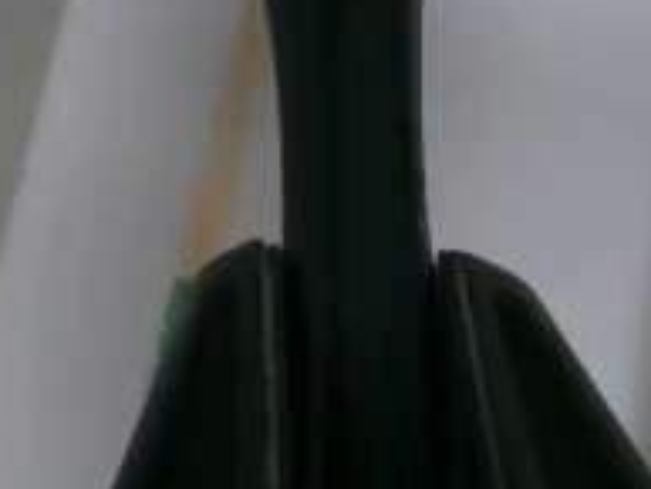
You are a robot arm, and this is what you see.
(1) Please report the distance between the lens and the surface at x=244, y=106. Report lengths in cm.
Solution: 51.8 cm.
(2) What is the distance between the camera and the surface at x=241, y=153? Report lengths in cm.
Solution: 52.2 cm.
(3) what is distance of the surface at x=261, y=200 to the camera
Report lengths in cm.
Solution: 51.0 cm.
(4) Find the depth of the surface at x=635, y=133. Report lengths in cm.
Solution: 51.8 cm.
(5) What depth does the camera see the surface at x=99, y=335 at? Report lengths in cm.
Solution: 51.6 cm.
